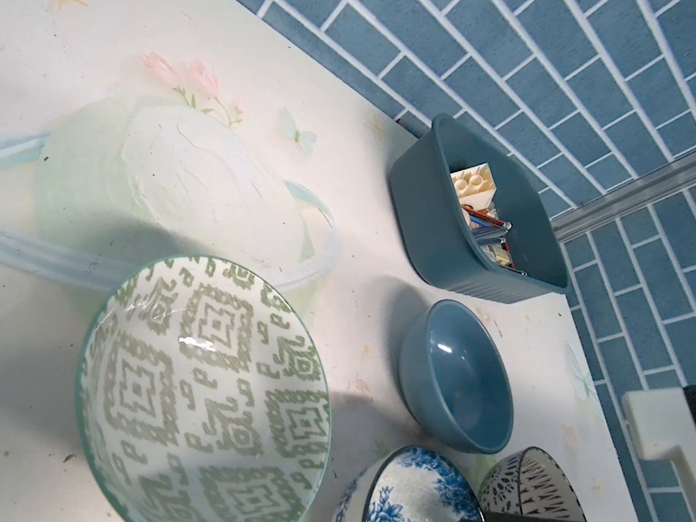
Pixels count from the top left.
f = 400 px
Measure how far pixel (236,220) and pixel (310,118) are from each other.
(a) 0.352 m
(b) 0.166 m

(b) 0.166 m

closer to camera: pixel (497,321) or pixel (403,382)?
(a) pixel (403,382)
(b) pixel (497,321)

(a) pixel (403,382)

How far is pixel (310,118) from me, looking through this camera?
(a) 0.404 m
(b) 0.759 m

(a) 0.404 m

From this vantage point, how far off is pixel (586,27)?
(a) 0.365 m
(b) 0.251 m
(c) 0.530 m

(c) 0.530 m

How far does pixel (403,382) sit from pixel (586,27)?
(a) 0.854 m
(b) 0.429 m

(b) 0.429 m

